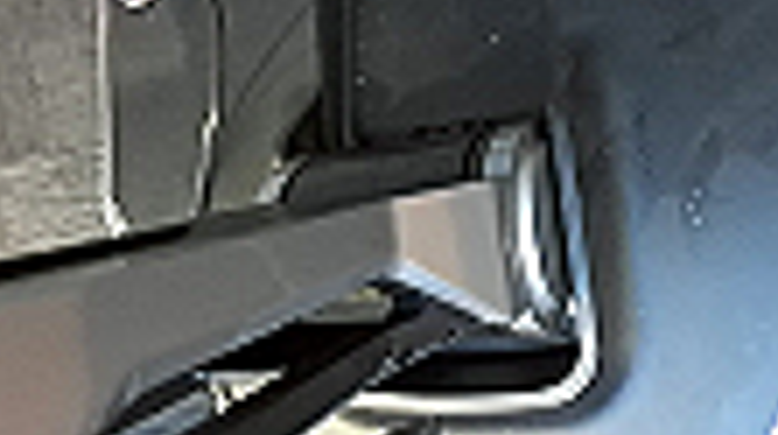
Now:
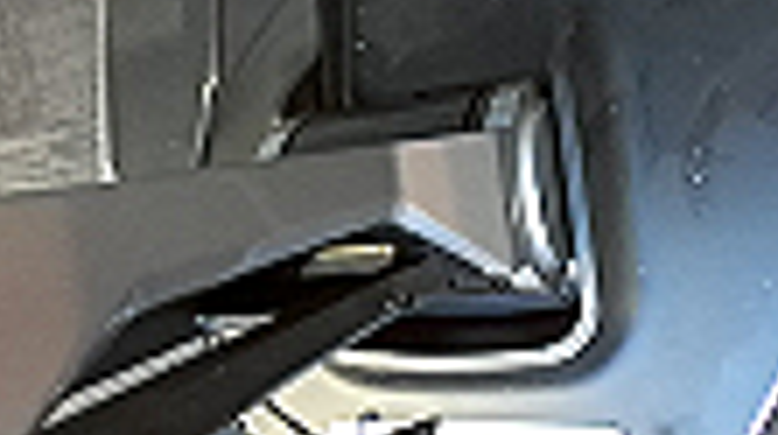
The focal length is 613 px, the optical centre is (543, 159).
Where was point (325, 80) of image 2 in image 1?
[326, 119]
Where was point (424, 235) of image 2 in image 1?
[425, 291]
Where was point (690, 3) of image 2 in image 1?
[687, 44]
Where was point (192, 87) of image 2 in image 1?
[193, 127]
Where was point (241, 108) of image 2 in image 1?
[242, 146]
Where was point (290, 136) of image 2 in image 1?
[290, 179]
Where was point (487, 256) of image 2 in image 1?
[485, 305]
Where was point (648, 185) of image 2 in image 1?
[647, 228]
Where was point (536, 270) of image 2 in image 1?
[535, 317]
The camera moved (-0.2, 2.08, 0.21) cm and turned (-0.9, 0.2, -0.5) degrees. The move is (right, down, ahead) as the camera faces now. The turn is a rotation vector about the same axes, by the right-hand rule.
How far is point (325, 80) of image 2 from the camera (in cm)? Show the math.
In image 1: (326, 119)
Lens distortion: small
With the camera's turn undone = (326, 119) rotated by (0.9, -0.2, 0.5) degrees = (324, 107)
Disparity in y = 107 - 80 = 27 px
Pixels from centre = 107 - 159 = -52 px
Depth = (focal length × move down - pixels from centre × move ahead) / disparity = (613 × 2.08 - (-52) × 0.21) / 27 = (1275.04 - (-10.92)) / 27 = 1285.96 / 27 = 47.6 cm
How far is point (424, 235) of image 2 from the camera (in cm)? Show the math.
In image 1: (425, 291)
Lens distortion: small
With the camera's turn undone = (425, 291) rotated by (0.9, -0.2, 0.5) degrees = (422, 280)
Disparity in y = 280 - 235 = 45 px
Pixels from centre = 280 - 159 = 121 px
Depth = (focal length × move down - pixels from centre × move ahead) / disparity = (613 × 2.08 - 121 × 0.21) / 45 = (1275.04 - 25.41) / 45 = 1249.63 / 45 = 27.8 cm
